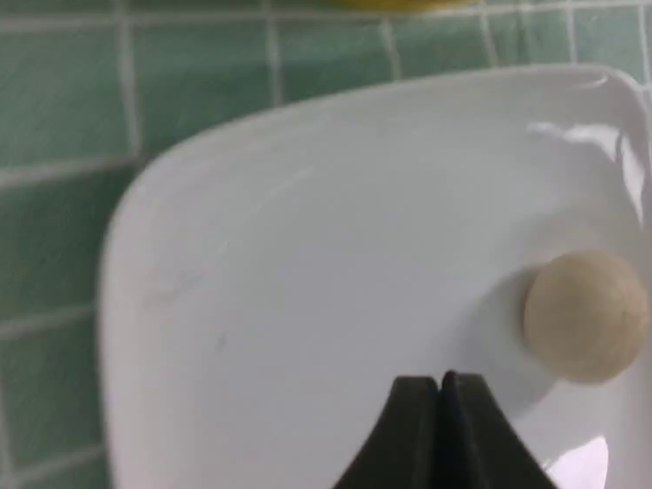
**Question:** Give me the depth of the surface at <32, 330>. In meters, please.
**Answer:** 0.239 m

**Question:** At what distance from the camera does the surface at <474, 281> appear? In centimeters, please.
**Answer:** 30.5 cm

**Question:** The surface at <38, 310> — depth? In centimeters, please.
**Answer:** 23.9 cm

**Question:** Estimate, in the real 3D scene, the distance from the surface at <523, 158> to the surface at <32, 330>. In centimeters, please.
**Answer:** 19.4 cm

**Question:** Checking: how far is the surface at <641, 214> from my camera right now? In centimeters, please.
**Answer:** 33.7 cm

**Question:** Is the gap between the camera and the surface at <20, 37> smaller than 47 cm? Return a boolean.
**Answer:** true

